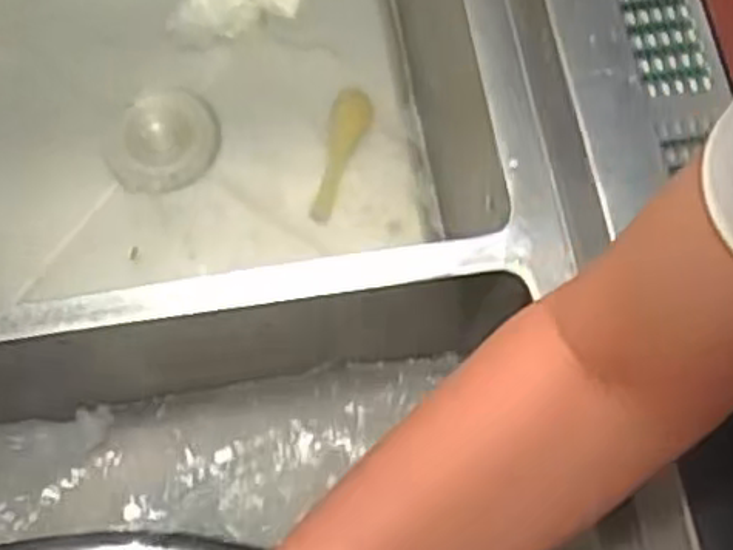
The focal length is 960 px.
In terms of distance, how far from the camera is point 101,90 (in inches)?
36.59

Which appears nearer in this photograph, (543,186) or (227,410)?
(543,186)

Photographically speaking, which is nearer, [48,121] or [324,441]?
[324,441]

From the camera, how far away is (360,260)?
604 millimetres

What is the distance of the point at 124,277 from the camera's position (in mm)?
859

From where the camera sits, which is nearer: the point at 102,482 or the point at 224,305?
the point at 224,305

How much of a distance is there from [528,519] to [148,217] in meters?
0.585

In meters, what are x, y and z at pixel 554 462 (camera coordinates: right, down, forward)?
(0.074, 0.073, 0.377)

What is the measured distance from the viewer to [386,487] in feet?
1.223

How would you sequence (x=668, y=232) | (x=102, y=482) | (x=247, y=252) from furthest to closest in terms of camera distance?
1. (x=247, y=252)
2. (x=102, y=482)
3. (x=668, y=232)

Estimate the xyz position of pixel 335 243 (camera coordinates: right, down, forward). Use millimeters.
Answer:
(-29, -30, 893)

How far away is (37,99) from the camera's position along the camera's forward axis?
0.911 metres

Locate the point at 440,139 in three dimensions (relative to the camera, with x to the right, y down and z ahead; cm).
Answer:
(6.6, -12.0, 85.5)

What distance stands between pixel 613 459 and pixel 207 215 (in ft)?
1.895

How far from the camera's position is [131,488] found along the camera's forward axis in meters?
0.806

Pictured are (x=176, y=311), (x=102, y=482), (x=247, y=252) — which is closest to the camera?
(x=176, y=311)

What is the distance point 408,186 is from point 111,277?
284 millimetres

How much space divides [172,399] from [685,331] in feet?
1.760

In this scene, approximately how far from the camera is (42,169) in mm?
912

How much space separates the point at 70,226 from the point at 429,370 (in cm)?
37.2

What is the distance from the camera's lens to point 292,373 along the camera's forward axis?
2.624 ft

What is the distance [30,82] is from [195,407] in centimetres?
36.2

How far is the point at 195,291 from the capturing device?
59.4cm
